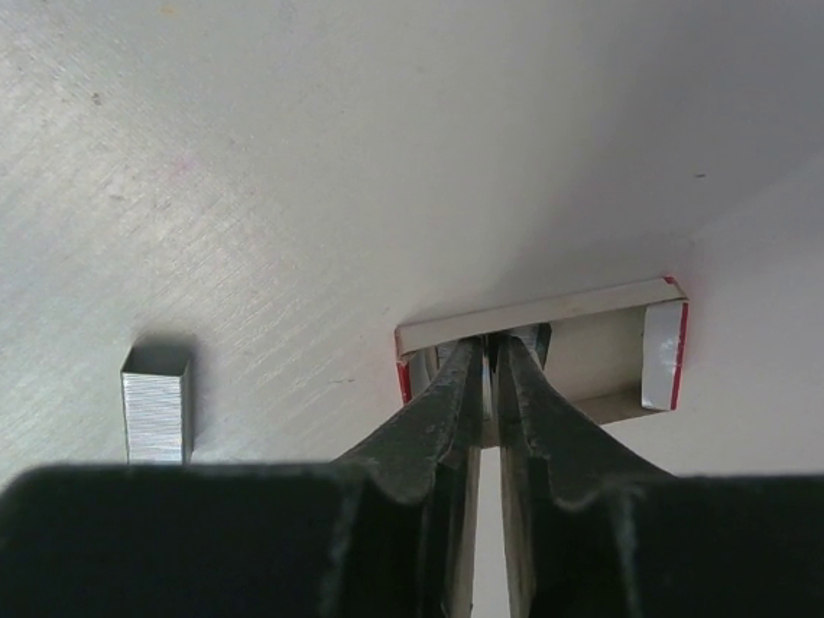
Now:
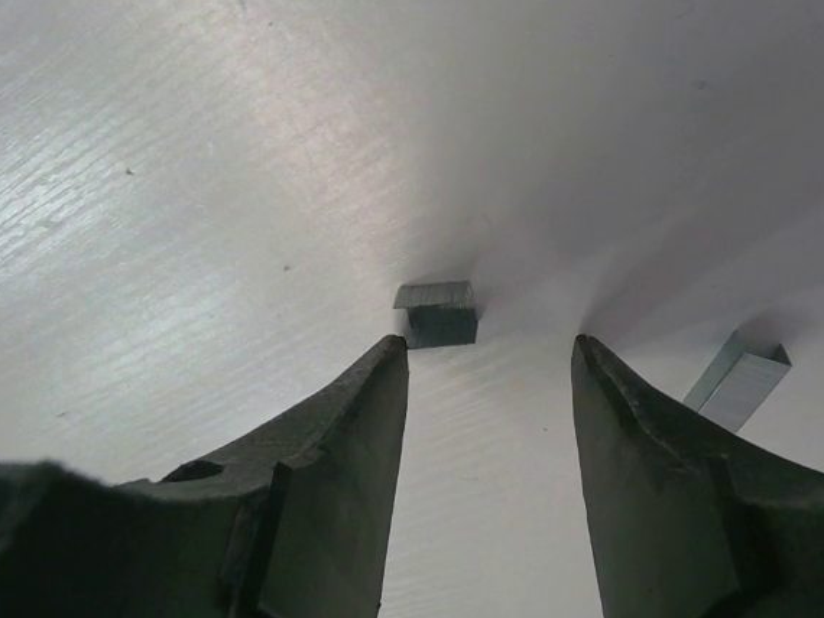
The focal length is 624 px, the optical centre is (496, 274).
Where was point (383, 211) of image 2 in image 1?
out of view
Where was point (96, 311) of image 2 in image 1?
out of view
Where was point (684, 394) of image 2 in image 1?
[131, 421]
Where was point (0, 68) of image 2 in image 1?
out of view
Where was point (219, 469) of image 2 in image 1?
on the gripper
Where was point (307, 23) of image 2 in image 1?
out of view
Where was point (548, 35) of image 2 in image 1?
out of view
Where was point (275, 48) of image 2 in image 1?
out of view
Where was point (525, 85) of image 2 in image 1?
out of view
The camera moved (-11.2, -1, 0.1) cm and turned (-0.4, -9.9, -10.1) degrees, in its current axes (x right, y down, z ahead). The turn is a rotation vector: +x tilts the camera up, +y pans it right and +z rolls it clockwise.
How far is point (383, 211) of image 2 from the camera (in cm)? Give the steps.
Same point in image 1: out of view, so can't triangulate
Depth ≈ 13.1 cm
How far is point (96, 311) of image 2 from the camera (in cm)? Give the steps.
Same point in image 1: out of view, so can't triangulate
Depth ≈ 15.3 cm
